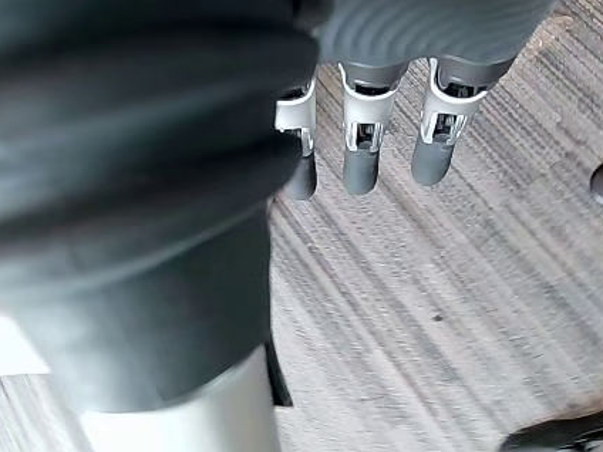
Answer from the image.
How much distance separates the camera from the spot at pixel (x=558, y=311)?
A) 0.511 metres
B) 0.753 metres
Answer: A
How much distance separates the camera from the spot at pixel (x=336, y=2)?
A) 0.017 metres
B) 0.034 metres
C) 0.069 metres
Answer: C
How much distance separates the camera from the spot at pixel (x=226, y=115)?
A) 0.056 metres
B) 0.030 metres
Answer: A
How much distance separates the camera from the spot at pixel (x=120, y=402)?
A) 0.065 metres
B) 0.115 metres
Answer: A
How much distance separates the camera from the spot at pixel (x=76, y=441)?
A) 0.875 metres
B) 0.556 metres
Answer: A
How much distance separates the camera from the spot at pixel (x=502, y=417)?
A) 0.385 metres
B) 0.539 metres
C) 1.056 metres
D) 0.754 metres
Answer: B
